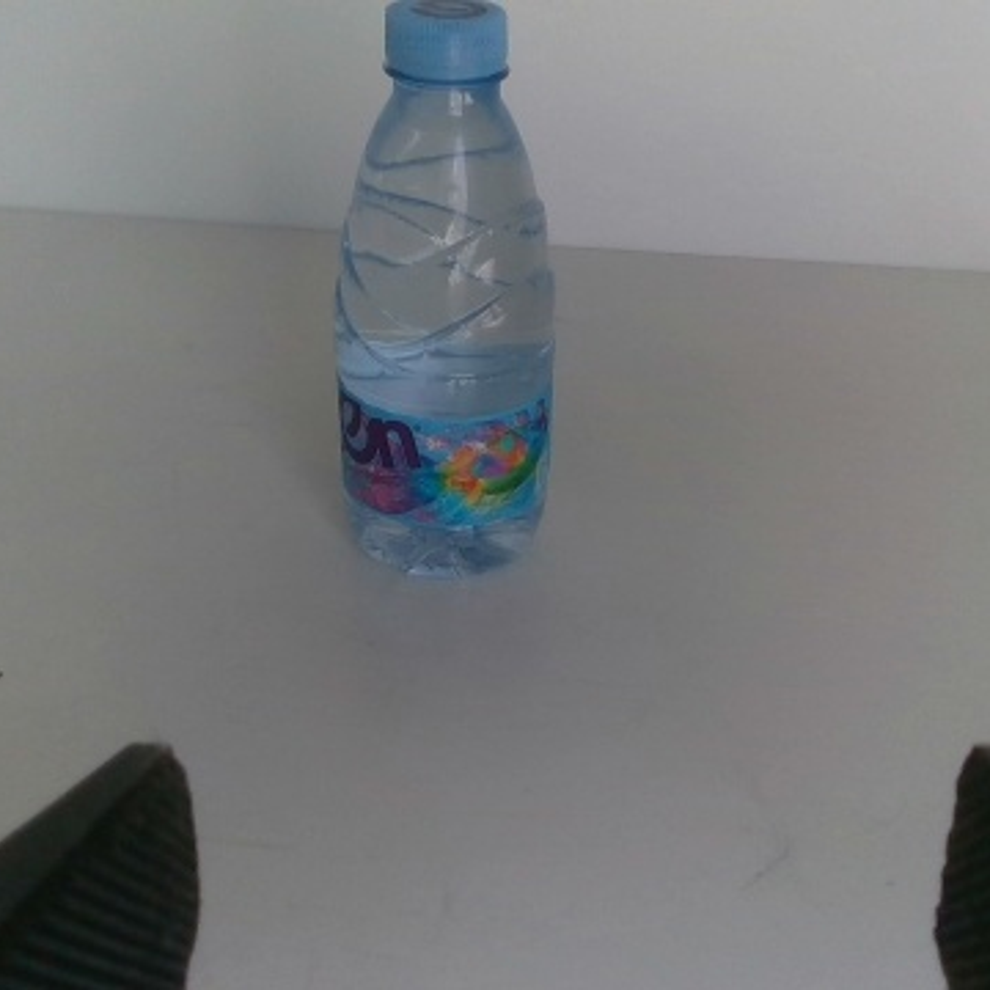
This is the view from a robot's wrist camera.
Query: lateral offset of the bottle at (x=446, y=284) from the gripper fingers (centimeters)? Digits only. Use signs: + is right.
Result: -2.4
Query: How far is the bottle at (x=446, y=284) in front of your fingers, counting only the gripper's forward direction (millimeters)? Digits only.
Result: 236
